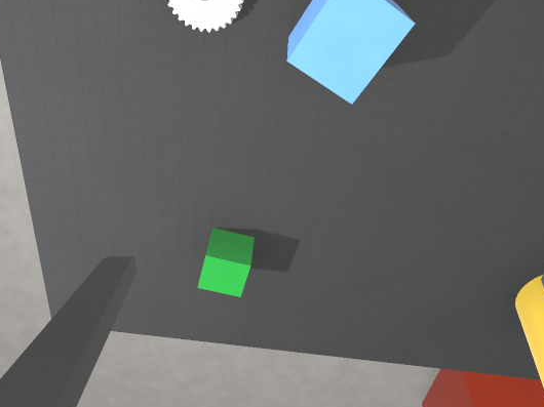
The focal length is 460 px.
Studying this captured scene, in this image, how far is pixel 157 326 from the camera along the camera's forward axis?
0.424 meters

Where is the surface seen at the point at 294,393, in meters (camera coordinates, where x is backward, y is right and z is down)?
(-1.647, 0.080, 0.682)

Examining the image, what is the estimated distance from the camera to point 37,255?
1.330m

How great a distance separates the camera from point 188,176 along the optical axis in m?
0.332

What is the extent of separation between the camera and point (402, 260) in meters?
0.367

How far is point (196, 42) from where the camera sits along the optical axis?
0.278 m

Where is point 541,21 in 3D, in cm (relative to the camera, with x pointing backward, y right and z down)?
(-26.0, 15.7, -10.7)

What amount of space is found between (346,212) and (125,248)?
0.179 metres

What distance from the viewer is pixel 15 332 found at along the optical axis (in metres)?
1.523

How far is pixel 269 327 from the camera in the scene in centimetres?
41.9

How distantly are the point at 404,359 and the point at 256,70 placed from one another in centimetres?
30.9

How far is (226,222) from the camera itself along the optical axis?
1.161 ft

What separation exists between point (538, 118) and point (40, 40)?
1.046 ft

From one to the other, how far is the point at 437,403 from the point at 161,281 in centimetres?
143.3
